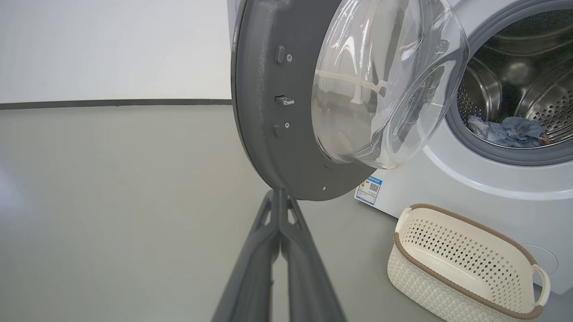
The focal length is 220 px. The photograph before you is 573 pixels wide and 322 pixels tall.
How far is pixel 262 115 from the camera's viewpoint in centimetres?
24.0

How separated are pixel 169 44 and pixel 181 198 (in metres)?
1.093

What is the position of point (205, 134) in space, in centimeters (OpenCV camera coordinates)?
(-42.8, -12.5, 117.8)

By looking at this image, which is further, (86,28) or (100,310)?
(86,28)

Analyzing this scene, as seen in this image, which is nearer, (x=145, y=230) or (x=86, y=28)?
(x=145, y=230)

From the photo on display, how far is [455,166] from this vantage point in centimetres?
54.0

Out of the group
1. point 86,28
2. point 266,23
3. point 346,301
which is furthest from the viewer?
point 86,28

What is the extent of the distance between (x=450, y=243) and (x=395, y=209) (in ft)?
0.527

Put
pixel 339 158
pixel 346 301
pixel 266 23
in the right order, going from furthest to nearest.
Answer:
pixel 346 301
pixel 339 158
pixel 266 23

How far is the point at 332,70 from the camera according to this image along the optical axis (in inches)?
10.29

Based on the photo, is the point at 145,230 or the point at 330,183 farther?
the point at 145,230

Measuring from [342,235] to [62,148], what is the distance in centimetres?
129.8

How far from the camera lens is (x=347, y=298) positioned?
1.623 ft

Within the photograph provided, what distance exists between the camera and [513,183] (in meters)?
0.475

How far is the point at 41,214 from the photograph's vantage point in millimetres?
657

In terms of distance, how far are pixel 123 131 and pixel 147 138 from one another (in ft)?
0.603

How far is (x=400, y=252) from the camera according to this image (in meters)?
0.455

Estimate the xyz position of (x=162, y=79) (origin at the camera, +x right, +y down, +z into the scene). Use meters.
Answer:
(-0.810, -0.519, 1.433)

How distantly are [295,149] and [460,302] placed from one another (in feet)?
1.426

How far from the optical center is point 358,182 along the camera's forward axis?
47.7 centimetres

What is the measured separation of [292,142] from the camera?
0.288 metres

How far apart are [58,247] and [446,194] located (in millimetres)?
1056

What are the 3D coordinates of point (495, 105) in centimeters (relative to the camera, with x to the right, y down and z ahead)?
(68.7, -17.2, 67.9)
